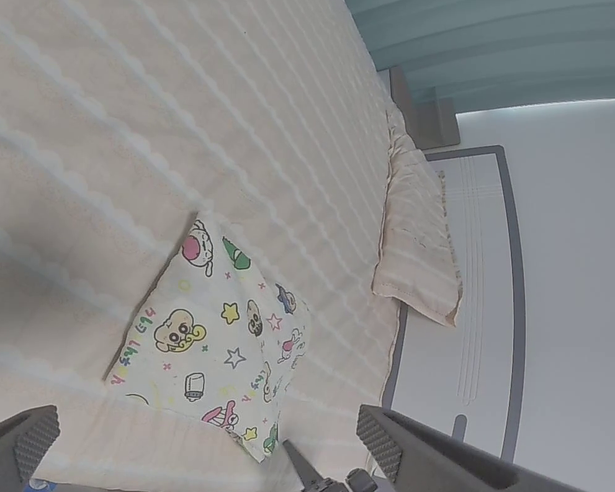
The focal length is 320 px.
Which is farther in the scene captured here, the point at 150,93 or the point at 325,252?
the point at 325,252

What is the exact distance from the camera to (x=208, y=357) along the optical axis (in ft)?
0.993

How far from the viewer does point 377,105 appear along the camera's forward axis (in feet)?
3.831

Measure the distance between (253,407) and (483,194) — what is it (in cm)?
139.1

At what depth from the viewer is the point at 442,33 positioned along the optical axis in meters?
1.382

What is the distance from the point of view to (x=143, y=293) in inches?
11.09

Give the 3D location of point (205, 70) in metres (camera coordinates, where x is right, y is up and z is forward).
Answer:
(-0.121, 0.234, 0.379)

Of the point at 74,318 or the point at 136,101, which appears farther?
the point at 136,101

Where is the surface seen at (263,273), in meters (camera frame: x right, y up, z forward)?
(-0.063, -0.040, 0.465)

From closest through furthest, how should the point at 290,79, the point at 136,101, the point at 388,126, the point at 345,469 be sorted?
the point at 136,101, the point at 290,79, the point at 345,469, the point at 388,126

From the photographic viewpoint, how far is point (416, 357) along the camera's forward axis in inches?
44.67

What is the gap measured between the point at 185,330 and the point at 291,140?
0.399m

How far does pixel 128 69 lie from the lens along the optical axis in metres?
0.274

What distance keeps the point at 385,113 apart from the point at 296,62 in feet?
2.419

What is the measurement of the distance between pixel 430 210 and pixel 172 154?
1.121m

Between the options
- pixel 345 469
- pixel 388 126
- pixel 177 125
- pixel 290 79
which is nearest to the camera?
pixel 177 125

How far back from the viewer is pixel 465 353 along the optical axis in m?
1.079

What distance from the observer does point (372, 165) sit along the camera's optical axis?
3.302 feet

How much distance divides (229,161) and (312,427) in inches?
21.05

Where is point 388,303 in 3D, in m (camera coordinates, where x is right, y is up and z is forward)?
(0.277, -0.190, 1.104)

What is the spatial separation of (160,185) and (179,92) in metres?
0.123

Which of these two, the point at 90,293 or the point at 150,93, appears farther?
the point at 150,93

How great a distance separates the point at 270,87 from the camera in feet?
1.695
